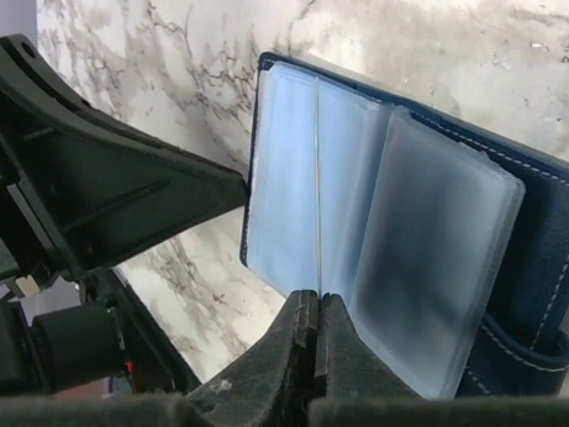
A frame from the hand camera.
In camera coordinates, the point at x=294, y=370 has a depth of 9.1 centimeters.
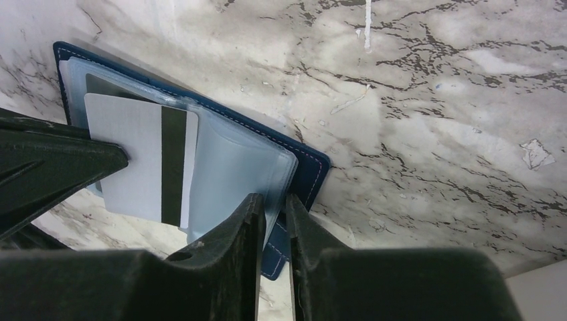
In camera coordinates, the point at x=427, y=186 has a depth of 12.4 centimeters.
